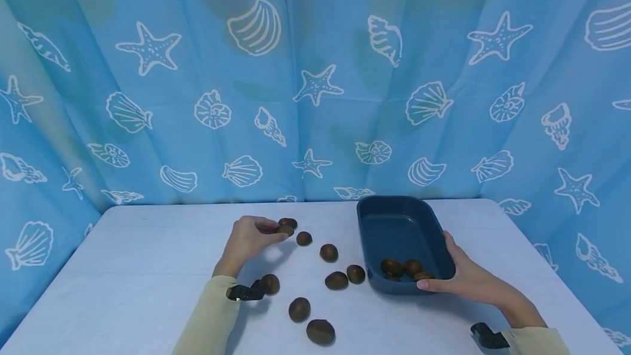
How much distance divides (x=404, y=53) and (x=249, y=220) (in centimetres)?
43.4

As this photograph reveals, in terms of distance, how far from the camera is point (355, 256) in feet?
2.08

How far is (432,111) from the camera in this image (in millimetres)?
629

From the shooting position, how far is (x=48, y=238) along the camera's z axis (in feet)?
1.81

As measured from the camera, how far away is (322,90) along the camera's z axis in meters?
0.58

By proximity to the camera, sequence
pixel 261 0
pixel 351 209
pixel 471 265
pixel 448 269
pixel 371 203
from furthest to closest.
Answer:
pixel 351 209, pixel 371 203, pixel 448 269, pixel 471 265, pixel 261 0

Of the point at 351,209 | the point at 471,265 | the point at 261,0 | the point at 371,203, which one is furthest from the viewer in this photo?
the point at 351,209

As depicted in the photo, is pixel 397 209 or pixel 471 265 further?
pixel 397 209

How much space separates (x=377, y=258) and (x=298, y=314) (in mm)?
198

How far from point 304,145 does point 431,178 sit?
327 millimetres

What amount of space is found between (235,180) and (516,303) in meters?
0.59

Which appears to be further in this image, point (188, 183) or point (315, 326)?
point (188, 183)

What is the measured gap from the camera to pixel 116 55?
48.9cm

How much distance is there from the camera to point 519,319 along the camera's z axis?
0.43 metres

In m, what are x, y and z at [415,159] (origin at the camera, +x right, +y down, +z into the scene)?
(0.234, -0.047, 0.706)

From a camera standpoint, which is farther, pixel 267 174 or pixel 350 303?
pixel 267 174

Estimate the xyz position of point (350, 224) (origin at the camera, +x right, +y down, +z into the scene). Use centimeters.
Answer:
(8.4, 12.4, 71.0)

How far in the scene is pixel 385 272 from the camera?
1.916 feet

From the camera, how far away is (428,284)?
498 millimetres

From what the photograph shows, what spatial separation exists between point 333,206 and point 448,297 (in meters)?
0.33

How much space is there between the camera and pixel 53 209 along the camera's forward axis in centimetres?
56.8

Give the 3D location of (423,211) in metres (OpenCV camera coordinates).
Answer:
(0.248, 0.088, 0.697)

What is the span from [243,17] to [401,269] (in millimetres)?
577
